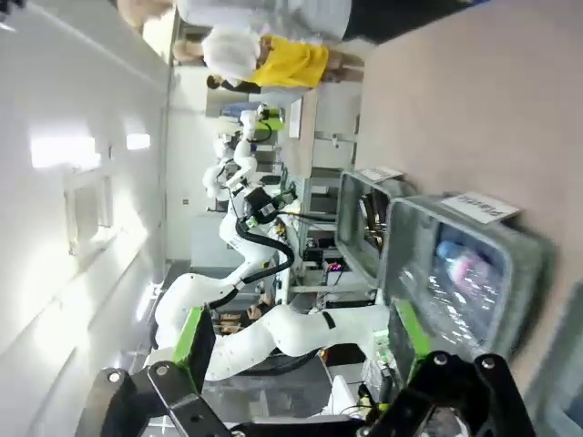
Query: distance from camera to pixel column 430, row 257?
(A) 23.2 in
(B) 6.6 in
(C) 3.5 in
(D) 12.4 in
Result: A
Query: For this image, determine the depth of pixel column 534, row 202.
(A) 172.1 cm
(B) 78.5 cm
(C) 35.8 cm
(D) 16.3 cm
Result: C
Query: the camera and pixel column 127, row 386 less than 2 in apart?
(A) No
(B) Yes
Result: A
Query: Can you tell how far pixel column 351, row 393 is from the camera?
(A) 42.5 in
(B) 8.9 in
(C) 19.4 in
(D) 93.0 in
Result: A
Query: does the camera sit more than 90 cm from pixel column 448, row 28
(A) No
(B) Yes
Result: A
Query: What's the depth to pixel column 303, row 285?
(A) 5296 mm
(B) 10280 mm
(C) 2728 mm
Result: C
